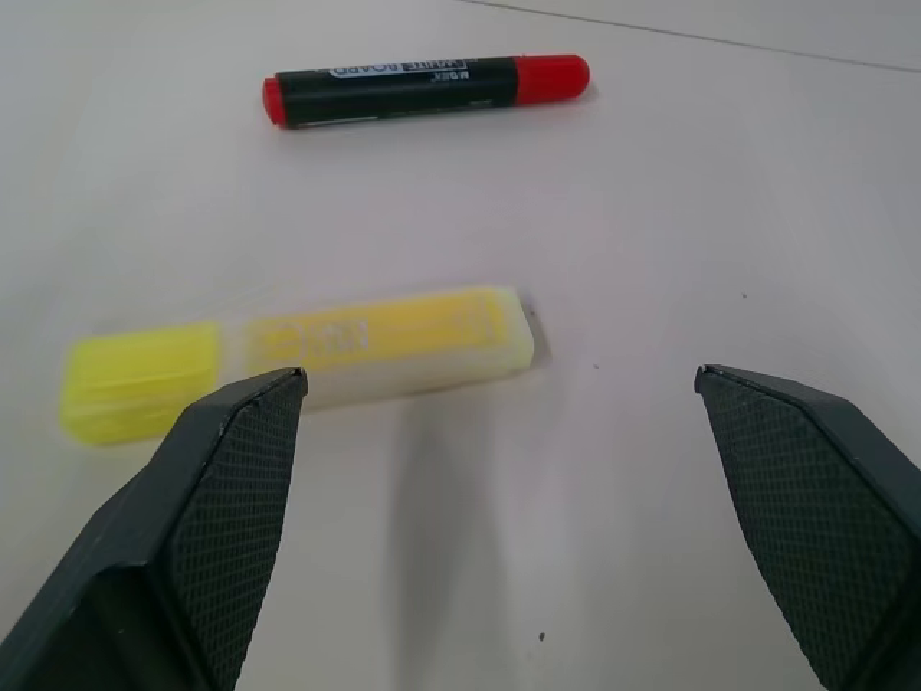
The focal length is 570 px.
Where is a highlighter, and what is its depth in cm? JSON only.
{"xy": [366, 351], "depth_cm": 13.8}
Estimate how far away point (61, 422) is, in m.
0.125
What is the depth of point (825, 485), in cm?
6.8
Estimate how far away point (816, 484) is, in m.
0.069
